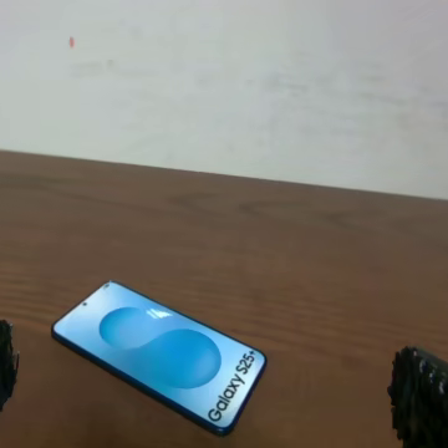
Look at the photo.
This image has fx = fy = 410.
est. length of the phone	15.8 cm.
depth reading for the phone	29.9 cm.
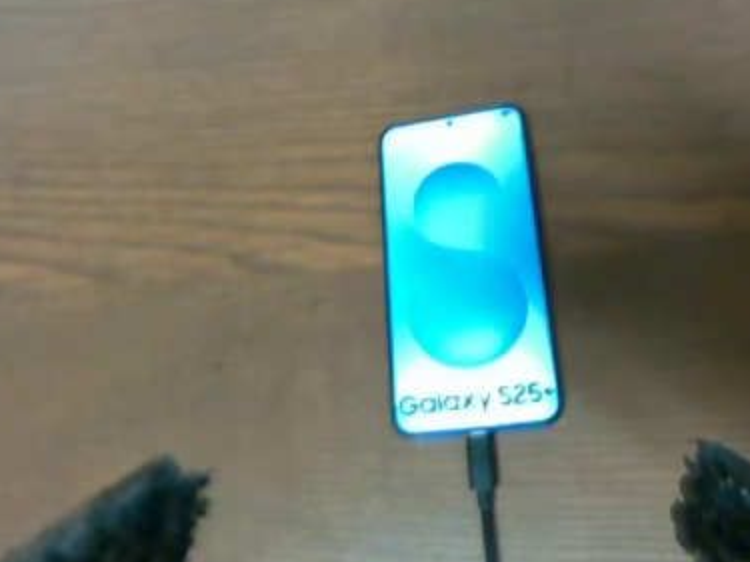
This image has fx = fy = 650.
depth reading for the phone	29.7 cm.
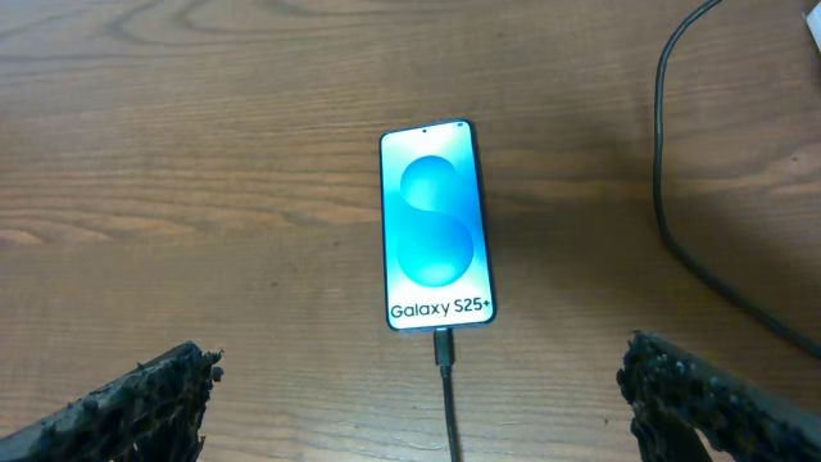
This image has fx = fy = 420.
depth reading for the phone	28.6 cm.
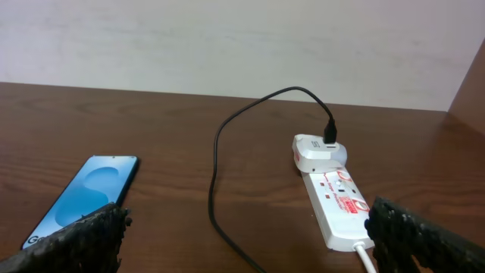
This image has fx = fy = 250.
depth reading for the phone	31.7 cm.
